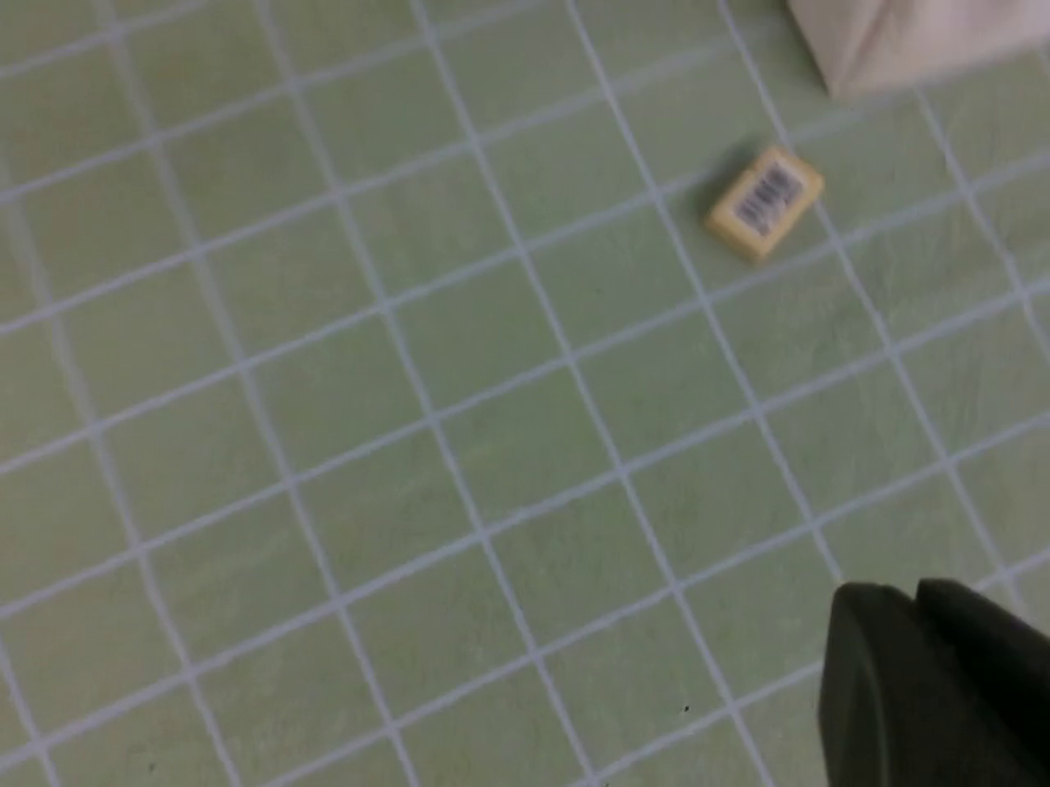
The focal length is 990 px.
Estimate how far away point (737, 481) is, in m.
0.318
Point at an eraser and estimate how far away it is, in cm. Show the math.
Pixel: (778, 187)
Edge pixels: (728, 244), (802, 161)
Size in the image = √((802 - 728)² + (244 - 161)²) = 111 px
Actual size ≈ 3.9 cm
Depth = focal length × actual size / size in the image = 990 × 3.9 / 111 = 34.8 cm
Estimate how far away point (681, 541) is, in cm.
31.3
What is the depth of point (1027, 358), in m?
0.333
